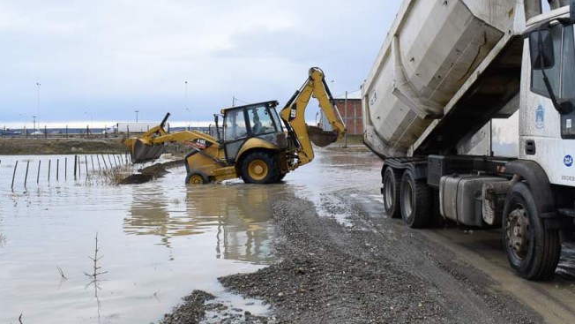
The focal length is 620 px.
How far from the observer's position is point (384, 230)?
1027 cm

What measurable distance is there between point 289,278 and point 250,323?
154cm

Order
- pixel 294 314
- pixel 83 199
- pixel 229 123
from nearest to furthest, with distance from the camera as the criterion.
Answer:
pixel 294 314 → pixel 83 199 → pixel 229 123

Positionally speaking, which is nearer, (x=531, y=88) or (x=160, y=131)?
(x=531, y=88)

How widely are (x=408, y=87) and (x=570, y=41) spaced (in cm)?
419

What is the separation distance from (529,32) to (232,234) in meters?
5.88

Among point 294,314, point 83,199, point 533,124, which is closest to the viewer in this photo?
point 294,314

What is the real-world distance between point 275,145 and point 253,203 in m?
5.26

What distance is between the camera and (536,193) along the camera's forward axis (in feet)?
20.2

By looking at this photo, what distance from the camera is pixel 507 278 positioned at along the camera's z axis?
21.8 feet

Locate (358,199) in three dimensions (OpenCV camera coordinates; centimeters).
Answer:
(175, 94, 1524)

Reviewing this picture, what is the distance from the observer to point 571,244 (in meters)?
6.39

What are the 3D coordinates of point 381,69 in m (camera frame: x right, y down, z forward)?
(1.73, -1.71, 11.39)

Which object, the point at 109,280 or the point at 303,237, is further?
the point at 303,237

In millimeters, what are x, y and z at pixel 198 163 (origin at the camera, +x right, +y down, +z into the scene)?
(-2990, 62, 21037)

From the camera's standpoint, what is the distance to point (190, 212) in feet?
44.6

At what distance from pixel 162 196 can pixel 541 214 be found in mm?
12866

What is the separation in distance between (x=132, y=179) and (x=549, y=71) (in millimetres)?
18368

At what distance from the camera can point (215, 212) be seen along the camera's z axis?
13.5 m

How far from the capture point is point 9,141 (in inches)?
2301

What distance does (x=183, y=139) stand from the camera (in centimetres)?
2113

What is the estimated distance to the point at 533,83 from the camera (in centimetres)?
658

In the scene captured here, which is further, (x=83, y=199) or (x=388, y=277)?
(x=83, y=199)
